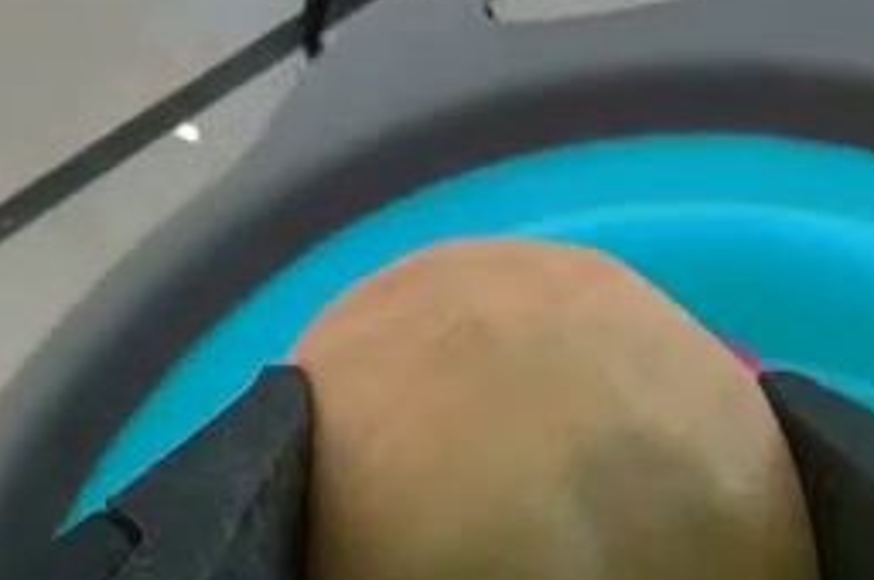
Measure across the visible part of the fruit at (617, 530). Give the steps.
Real size ≈ 4.1 cm
Edges: (309, 542), (807, 523)
Size in the image = √((807 − 309)² + (542 − 523)²) = 498 px
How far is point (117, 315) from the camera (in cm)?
15.9
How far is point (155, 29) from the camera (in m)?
1.865
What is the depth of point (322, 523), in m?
0.092
